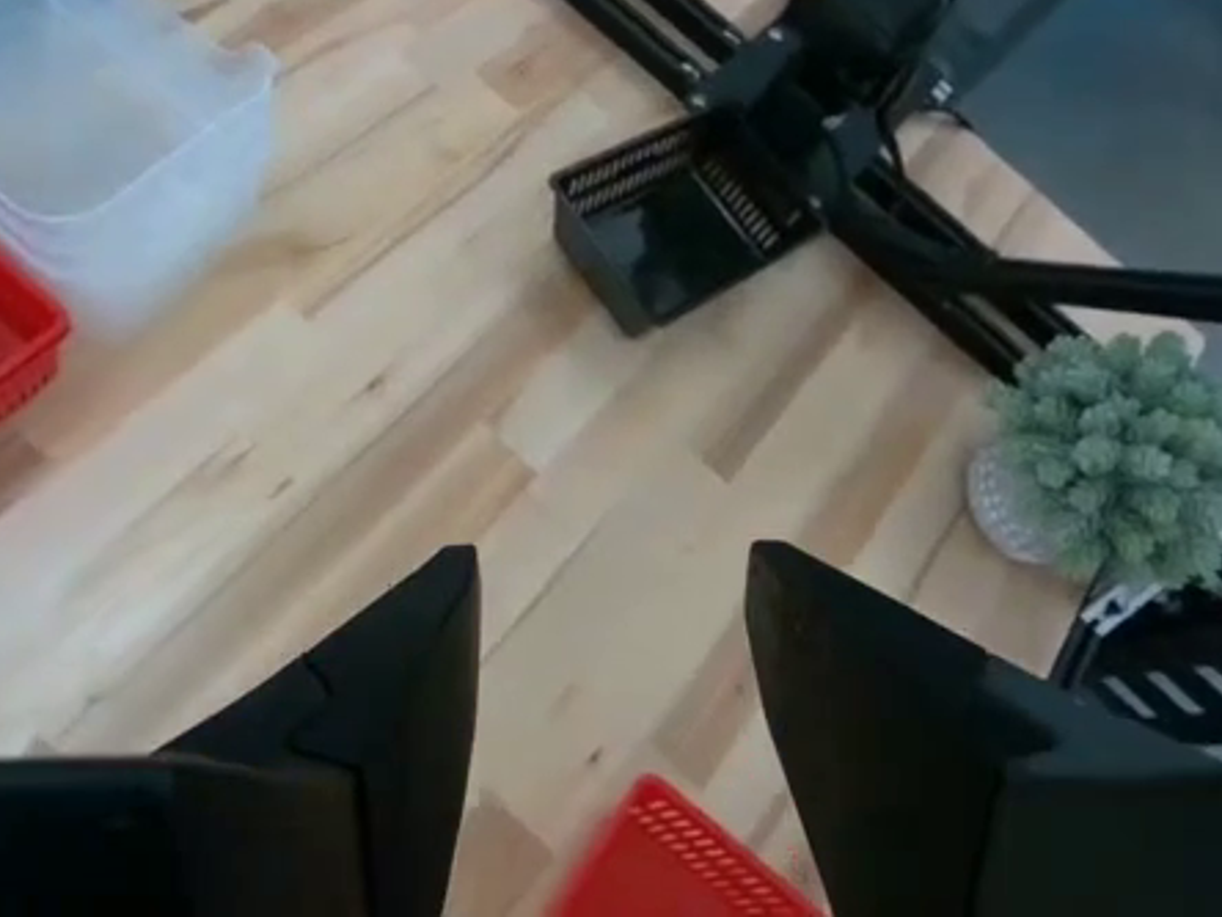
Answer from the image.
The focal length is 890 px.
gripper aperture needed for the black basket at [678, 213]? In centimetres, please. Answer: 11.2
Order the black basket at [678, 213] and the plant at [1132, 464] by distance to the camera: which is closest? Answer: plant
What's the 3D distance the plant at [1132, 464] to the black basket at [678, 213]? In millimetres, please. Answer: 307
